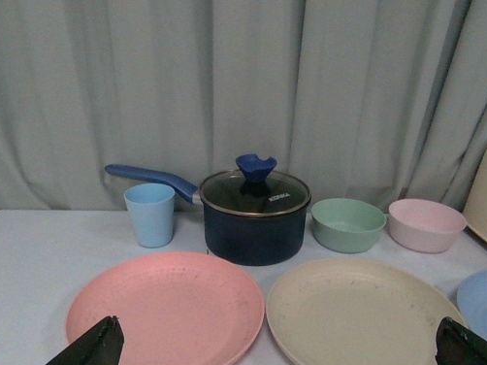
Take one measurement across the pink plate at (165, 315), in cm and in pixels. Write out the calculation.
Real size ≈ 22.1 cm
Edge pixels: (65, 327), (263, 315)
Size in the image = √((263 - 65)² + (327 - 315)²) = 198 px
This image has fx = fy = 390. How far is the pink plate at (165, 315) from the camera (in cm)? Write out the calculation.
Distance from the camera = focal length · real size / size in the image = 390 · 22.1 / 198 = 43.5 cm
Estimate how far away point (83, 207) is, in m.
0.708
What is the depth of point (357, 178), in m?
0.679
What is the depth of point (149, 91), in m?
0.575
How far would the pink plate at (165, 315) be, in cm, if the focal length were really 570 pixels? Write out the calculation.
Distance from the camera = focal length · real size / size in the image = 570 · 22.1 / 198 = 63.6 cm
